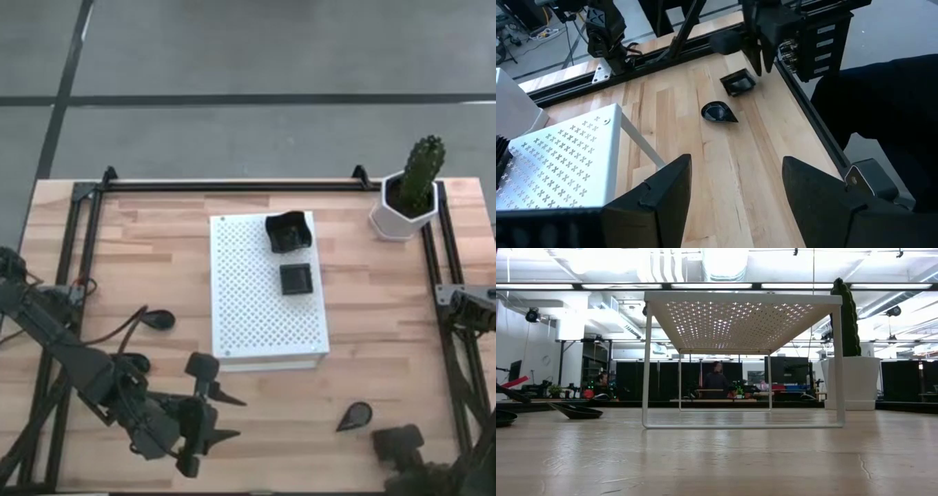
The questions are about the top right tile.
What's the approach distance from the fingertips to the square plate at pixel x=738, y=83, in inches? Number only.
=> 14.3
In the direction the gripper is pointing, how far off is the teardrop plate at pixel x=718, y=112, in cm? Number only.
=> 30.5
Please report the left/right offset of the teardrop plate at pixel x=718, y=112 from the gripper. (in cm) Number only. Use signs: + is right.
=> -1.2
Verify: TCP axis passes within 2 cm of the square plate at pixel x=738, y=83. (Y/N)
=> N
